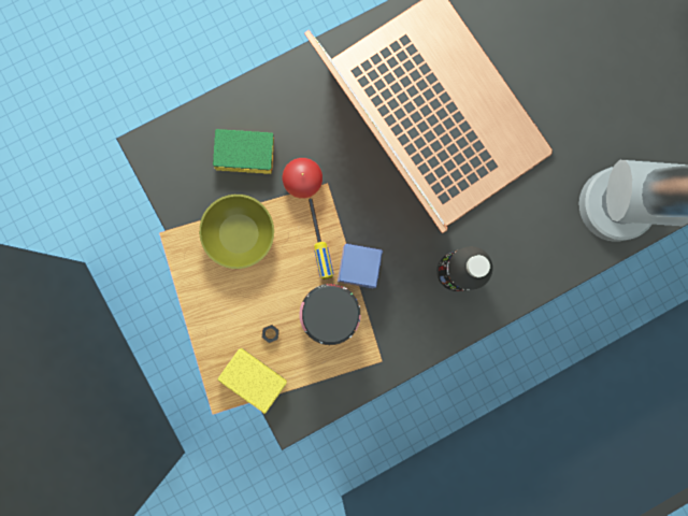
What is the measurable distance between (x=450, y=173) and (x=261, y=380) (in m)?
0.44

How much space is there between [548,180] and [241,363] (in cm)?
57.6

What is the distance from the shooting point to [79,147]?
2.06m

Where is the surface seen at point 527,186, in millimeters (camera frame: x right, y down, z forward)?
(299, -117, 1230)

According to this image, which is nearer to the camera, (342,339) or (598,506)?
(342,339)

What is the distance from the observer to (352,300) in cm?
106.6

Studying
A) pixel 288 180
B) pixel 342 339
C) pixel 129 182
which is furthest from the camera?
pixel 129 182

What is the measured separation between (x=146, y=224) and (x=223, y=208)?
3.091ft

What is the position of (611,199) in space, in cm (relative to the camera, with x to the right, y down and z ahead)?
(39.9, -8.7, 112.6)

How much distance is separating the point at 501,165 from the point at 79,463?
2.826 feet

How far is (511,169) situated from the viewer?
3.997 ft

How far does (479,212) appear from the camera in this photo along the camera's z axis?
48.14 inches

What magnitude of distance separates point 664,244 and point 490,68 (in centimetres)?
116.1

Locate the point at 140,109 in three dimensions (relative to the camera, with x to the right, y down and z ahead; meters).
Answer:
(-0.561, -0.410, 2.077)

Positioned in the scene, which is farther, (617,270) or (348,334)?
(617,270)

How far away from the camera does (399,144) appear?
47.65 inches

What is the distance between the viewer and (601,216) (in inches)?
47.16

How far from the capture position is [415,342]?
3.944 ft

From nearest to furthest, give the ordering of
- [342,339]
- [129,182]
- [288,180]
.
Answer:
1. [342,339]
2. [288,180]
3. [129,182]

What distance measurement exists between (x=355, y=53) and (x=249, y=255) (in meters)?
0.37

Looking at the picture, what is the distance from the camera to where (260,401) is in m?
1.15

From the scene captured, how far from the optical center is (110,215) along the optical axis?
205.2 centimetres
